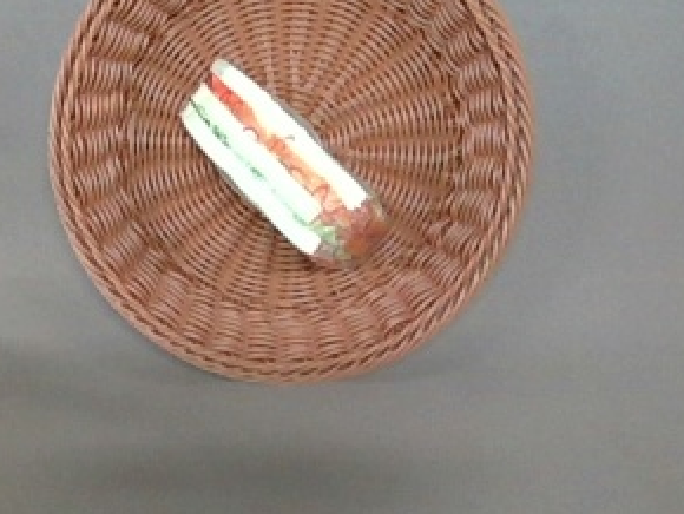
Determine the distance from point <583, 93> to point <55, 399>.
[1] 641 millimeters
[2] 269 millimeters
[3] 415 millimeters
3
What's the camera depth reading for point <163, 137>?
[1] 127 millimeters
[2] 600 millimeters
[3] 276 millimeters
2
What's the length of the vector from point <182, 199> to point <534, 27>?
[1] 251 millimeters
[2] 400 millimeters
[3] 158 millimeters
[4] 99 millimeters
1
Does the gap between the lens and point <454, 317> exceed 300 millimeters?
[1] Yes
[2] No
1
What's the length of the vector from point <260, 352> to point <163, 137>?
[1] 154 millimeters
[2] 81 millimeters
1
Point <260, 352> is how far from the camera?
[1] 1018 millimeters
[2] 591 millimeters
2
